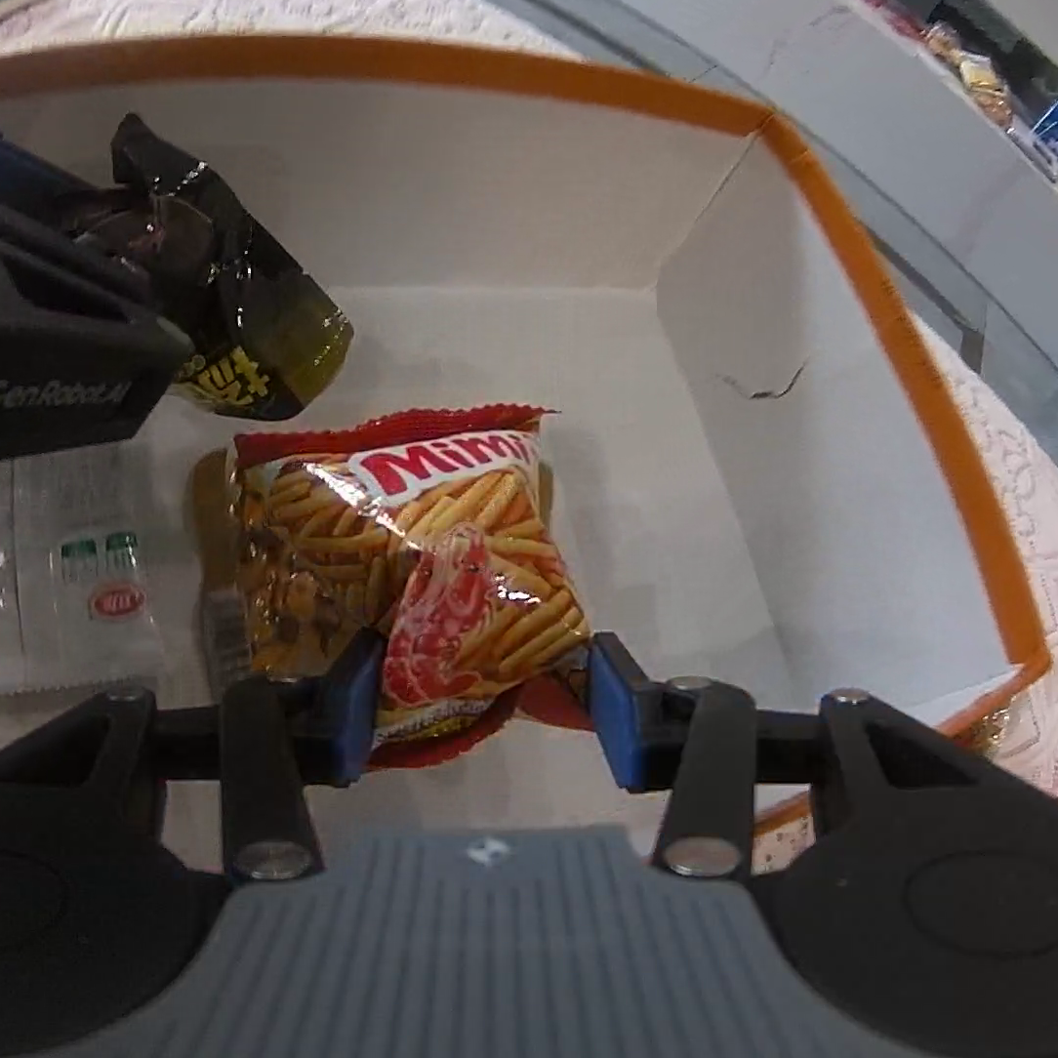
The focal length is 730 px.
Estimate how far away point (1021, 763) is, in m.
0.272
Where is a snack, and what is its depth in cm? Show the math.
Position in the image: (405, 524)
Edge pixels: (384, 418), (431, 738)
Size in pixels = √((431 − 384)² + (738 − 418)²) = 323 px
True size ≈ 6.2 cm
Distance from the camera = focal length × true size / size in pixels = 730 × 6.2 / 323 = 14.0 cm
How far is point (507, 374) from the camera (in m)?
0.276
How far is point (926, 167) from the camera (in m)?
1.206
